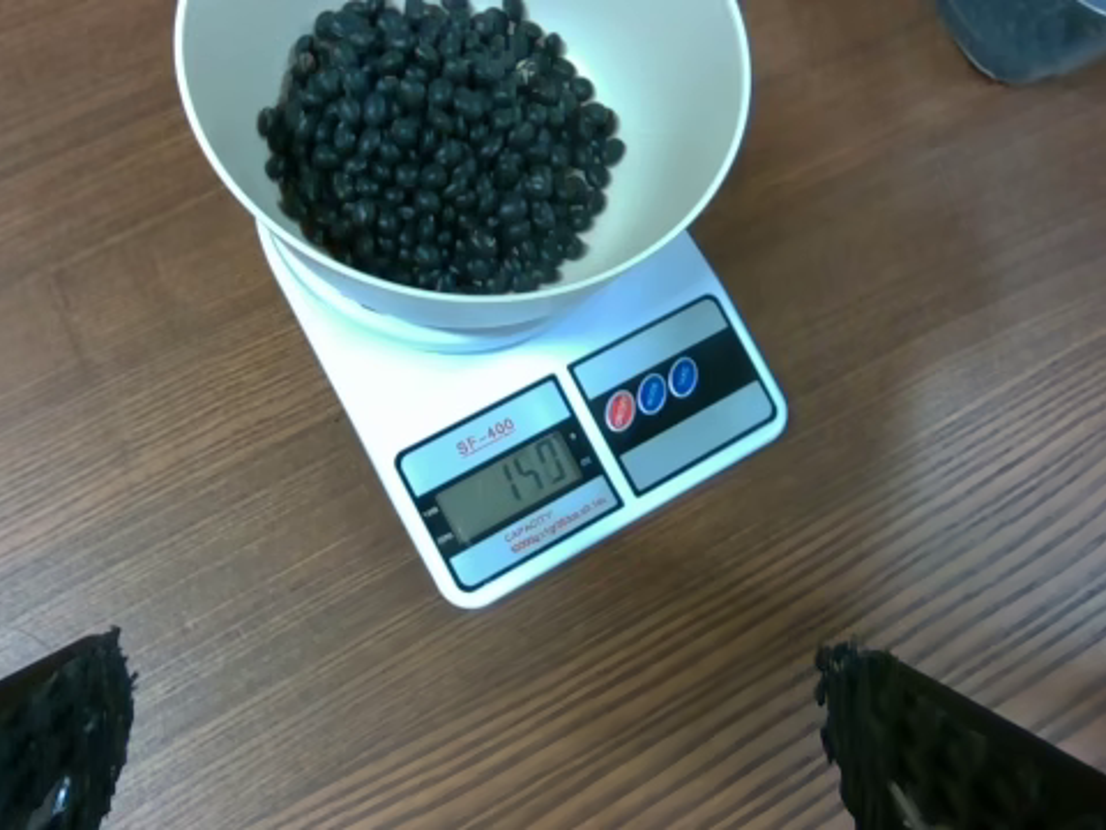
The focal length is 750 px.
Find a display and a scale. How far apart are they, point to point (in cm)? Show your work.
Display: at (535, 471), depth ≈ 27.3 cm
Scale: at (542, 427), depth ≈ 27.6 cm
Offset across the image ≈ 1.6 cm
Depth offset = 27.6 − 27.3 = 0.3 cm
Total distance = √(offset across the image² + depth offset²) = √(1.6² + 0.3²) = 1.6 cm
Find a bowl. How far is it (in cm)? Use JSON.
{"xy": [660, 54], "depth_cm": 26.2}
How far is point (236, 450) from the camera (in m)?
0.28
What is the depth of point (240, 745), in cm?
26.0
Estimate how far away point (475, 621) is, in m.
0.28
